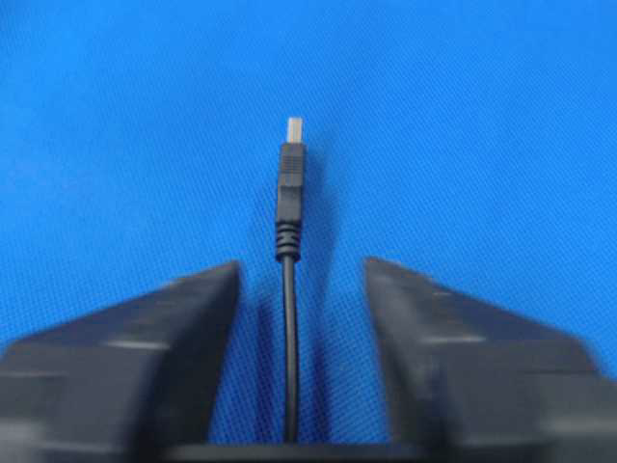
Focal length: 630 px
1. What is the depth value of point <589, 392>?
78mm
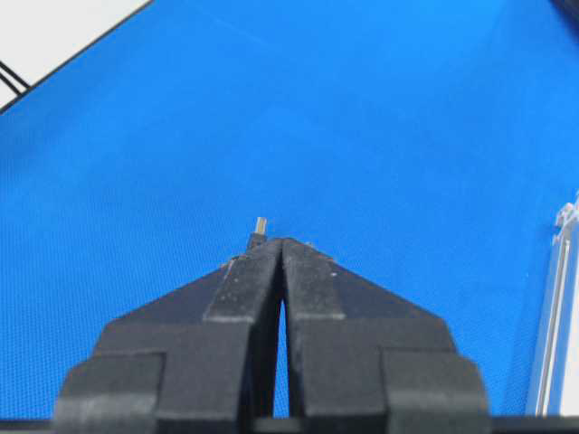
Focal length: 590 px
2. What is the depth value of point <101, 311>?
235mm
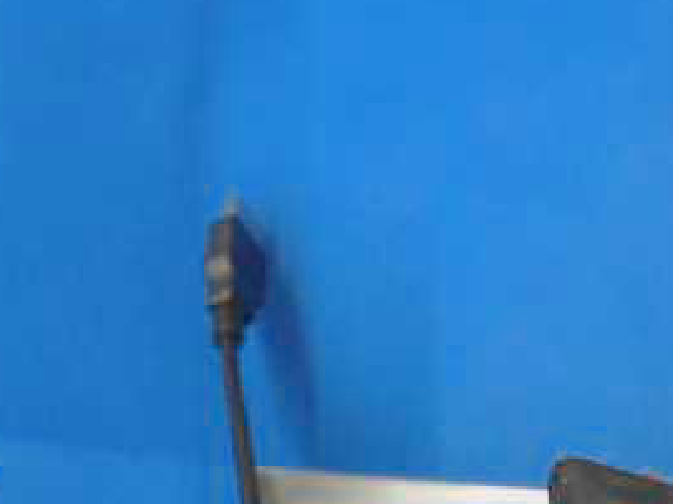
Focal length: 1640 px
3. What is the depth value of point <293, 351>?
348mm
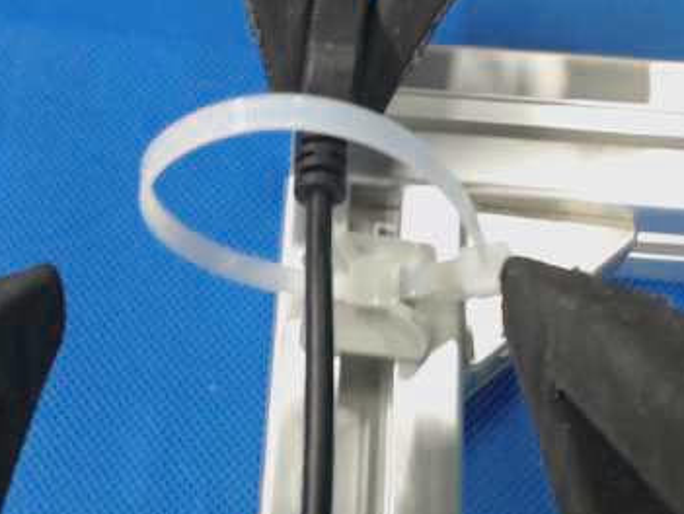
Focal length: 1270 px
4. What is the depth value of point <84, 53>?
241mm
